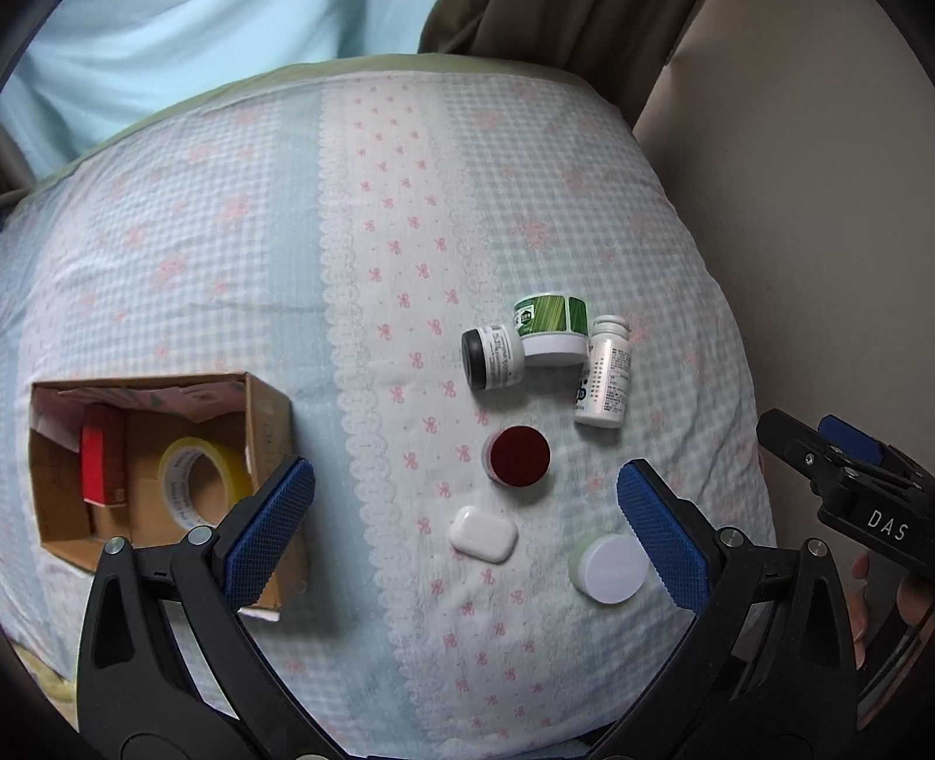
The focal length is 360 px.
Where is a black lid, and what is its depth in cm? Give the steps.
Position in the image: (472, 349)
Edges: (468, 330), (479, 389)
Apparent size = √((479 - 468)² + (389 - 330)²) = 60 px
True size ≈ 5.2 cm
Depth = focal length · true size / apparent size = 360 · 5.2 / 60 = 31.2 cm
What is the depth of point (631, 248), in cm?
41.4
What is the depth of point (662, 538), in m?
0.078
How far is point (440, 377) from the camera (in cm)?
33.7
